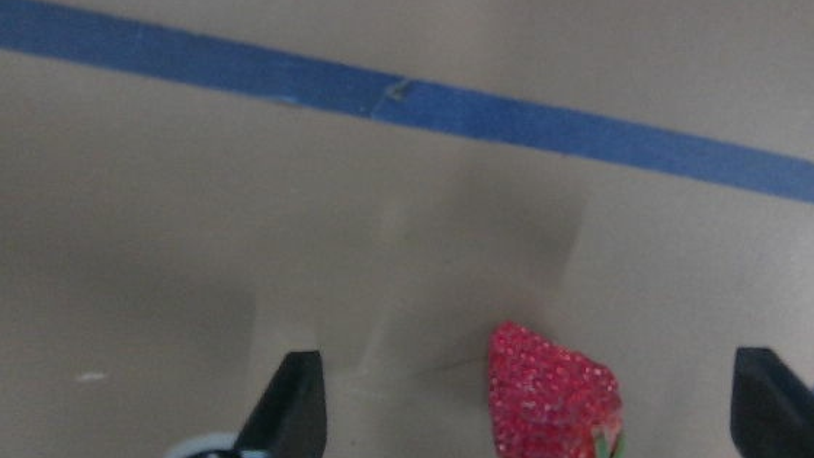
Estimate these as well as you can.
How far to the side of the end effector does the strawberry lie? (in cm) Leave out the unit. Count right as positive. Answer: 0.5
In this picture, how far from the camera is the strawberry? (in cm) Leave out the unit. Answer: 14.3
